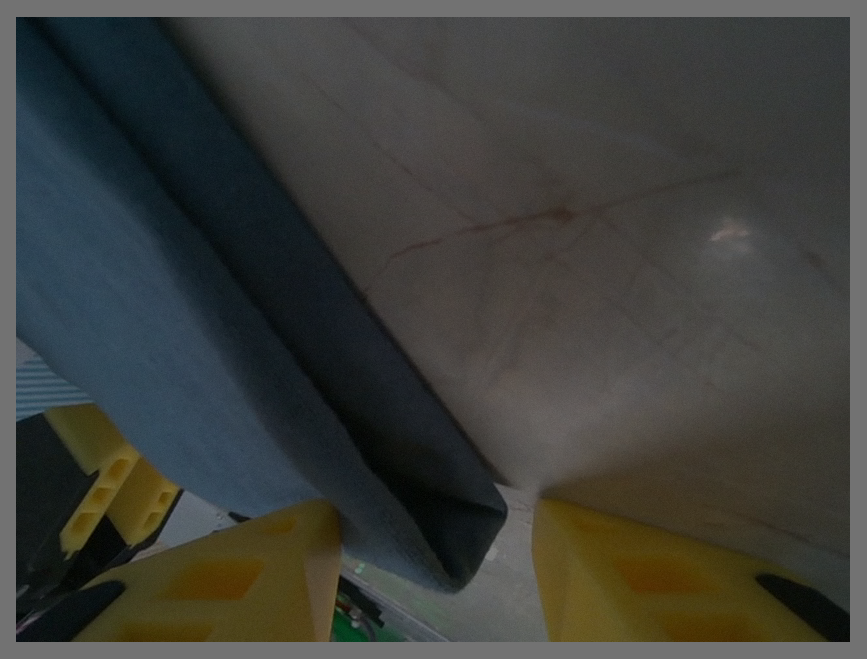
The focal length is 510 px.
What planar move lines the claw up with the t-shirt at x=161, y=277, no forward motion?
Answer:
Left by 1.5 in, then up by 1.9 in.
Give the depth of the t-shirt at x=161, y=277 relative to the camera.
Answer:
2.8 in.
